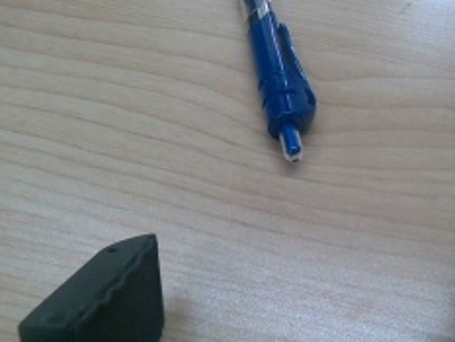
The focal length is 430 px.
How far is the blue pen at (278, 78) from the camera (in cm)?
13.7
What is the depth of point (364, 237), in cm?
11.4
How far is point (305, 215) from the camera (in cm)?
11.8
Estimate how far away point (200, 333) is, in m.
0.103
